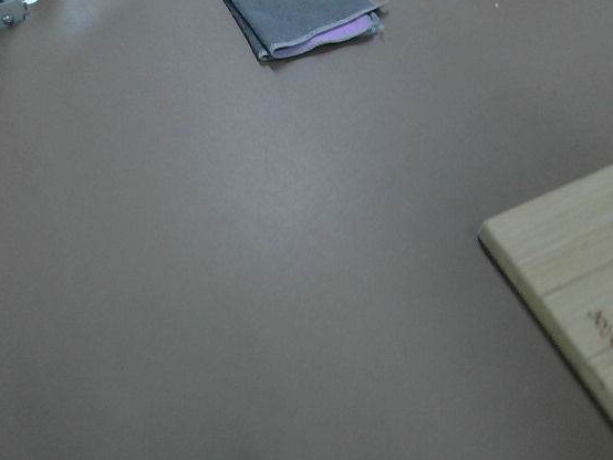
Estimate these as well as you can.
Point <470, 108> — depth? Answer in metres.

0.446 metres

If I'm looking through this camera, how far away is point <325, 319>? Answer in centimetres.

34.7 centimetres

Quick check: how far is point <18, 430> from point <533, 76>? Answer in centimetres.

48.9 centimetres

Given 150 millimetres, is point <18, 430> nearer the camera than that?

no

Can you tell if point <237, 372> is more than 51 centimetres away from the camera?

no

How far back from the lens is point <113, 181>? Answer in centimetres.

40.1 centimetres

